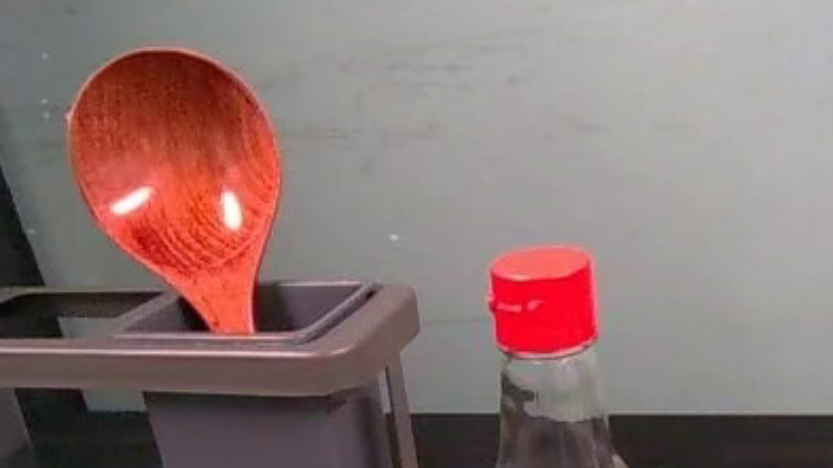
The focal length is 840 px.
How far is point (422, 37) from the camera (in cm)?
74.6
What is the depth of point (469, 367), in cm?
87.0
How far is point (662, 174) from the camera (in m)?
0.754
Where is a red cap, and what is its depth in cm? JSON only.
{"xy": [541, 299], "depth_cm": 22.4}
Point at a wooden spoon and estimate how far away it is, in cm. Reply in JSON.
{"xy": [172, 151], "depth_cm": 25.7}
